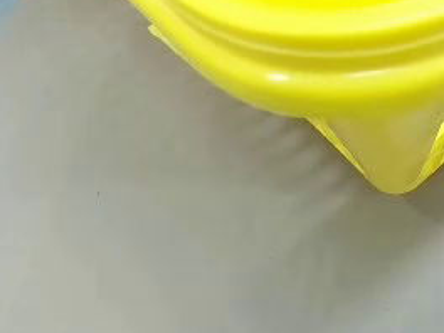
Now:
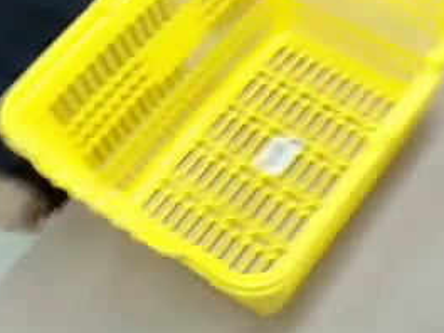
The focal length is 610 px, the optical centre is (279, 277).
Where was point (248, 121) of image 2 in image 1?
out of view
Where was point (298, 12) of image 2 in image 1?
out of view
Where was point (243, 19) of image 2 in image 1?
out of view
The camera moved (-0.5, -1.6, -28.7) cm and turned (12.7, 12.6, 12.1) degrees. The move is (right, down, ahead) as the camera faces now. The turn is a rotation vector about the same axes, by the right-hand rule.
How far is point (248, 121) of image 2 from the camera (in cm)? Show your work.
Match in image 1: out of view, so can't triangulate
Depth ≈ 61.0 cm
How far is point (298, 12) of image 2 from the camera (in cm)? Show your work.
Match in image 1: out of view, so can't triangulate
Depth ≈ 61.1 cm
